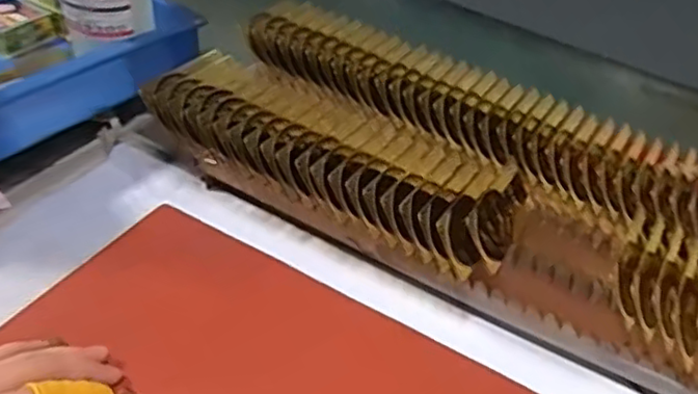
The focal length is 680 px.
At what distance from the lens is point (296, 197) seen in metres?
0.541

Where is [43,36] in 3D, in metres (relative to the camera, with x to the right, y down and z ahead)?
(-0.332, -0.175, 0.795)

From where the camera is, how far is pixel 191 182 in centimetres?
66.2

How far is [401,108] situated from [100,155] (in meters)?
0.297

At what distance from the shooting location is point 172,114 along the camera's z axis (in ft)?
1.875

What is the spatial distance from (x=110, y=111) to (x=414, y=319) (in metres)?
0.385

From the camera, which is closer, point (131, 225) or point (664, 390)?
point (664, 390)

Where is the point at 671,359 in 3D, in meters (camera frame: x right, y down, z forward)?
(0.222, 0.111, 0.446)

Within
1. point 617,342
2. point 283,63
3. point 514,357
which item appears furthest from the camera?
point 283,63

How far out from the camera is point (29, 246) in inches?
22.64

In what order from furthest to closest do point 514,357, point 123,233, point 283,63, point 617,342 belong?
point 283,63 → point 123,233 → point 514,357 → point 617,342

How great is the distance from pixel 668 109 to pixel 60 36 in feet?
2.465

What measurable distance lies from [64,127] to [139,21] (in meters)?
0.123

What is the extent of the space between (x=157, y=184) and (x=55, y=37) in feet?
0.856

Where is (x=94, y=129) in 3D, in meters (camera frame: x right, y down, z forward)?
(-0.247, -0.066, 0.704)

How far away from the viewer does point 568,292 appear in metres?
0.474

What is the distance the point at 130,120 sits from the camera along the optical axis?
739 mm

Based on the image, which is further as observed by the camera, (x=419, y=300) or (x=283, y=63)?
(x=283, y=63)

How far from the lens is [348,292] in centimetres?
54.0

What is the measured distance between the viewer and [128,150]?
702 mm

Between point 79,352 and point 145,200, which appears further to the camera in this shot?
point 145,200

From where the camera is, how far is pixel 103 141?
0.705m

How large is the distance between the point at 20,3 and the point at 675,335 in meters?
0.747
